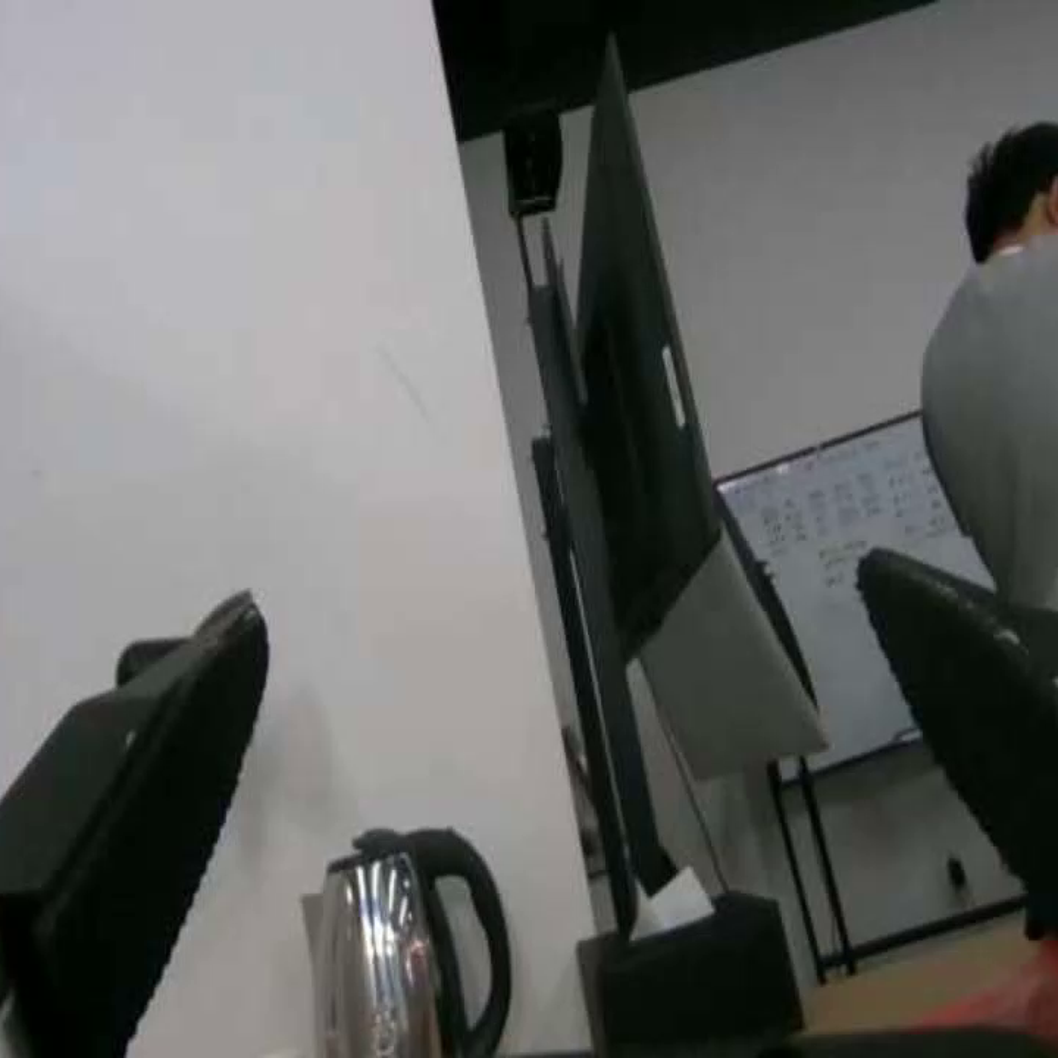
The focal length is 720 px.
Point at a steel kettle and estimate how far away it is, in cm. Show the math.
Position in the image: (390, 1001)
Opposite edges: (316, 944), (507, 944)
Span in the image = 507 − 316 = 191 px
Real span ≈ 20.1 cm
Depth = focal length × real span / span in the image = 720 × 20.1 / 191 = 75.8 cm
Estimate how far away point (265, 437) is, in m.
0.973
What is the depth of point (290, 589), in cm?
92.8
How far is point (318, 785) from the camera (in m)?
0.875
